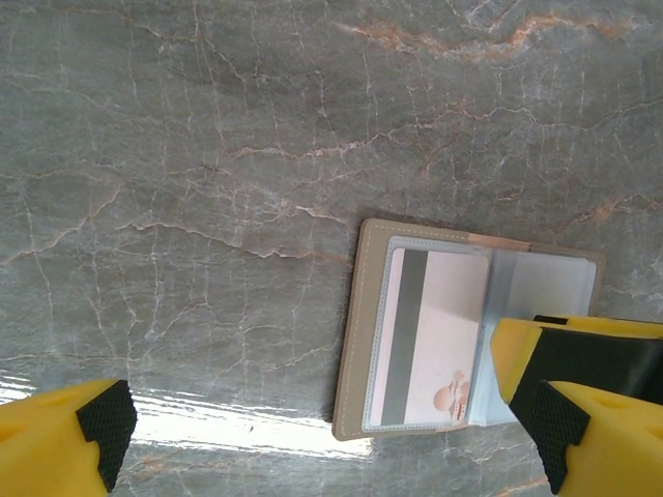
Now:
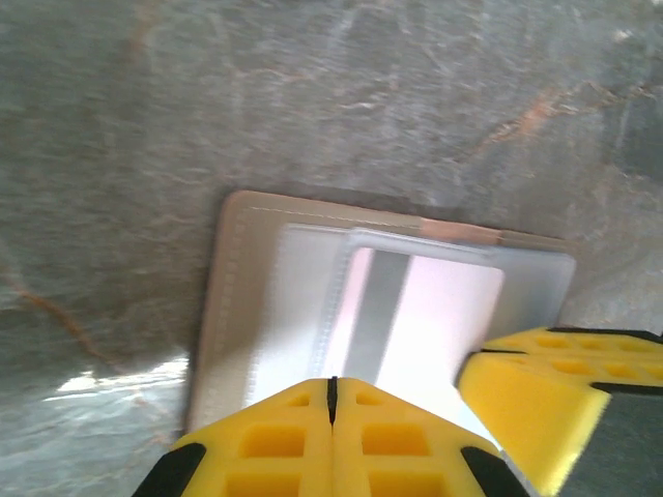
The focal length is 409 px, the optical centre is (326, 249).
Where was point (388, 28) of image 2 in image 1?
[521, 164]
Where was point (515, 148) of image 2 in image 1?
[590, 229]
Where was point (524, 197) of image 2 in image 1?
[598, 260]
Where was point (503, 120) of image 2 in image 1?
[582, 212]
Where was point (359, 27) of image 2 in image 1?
[508, 164]
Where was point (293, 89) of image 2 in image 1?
[477, 189]
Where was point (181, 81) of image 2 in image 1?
[435, 183]
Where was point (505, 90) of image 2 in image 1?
[582, 196]
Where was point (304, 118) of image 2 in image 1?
[480, 202]
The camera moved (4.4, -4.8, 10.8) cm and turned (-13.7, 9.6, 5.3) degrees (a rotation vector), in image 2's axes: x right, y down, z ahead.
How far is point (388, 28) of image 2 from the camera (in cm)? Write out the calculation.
Match in image 1: (521, 164)
Lens distortion: small
With the camera's turn undone = (521, 164) rotated by (13.7, -9.6, -5.3) degrees = (442, 48)
Shift in x = 442 - 388 = 54 px
Pixels from centre = 442 - 326 = 116 px
Depth = (focal length * move right - pixels from centre * move ahead) / shift = (409 * 4.4 - 116 * 10.8) / 54 = (1799.6 - 1252.8) / 54 = 546.8 / 54 = 10.1 cm
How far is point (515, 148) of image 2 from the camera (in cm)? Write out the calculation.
Match in image 1: (590, 229)
Lens distortion: small
With the camera's turn undone = (590, 229) rotated by (13.7, -9.6, -5.3) degrees = (504, 113)
Shift in y = 113 - 148 = -35 px
Pixels from centre = 113 - 249 = -136 px
Depth = (focal length * move down - pixels from centre * move ahead) / shift = (409 * (-4.8) - (-136) * 10.8) / (-35) = (-1963.2 - (-1468.8)) / (-35) = -494.4 / (-35) = 14.1 cm
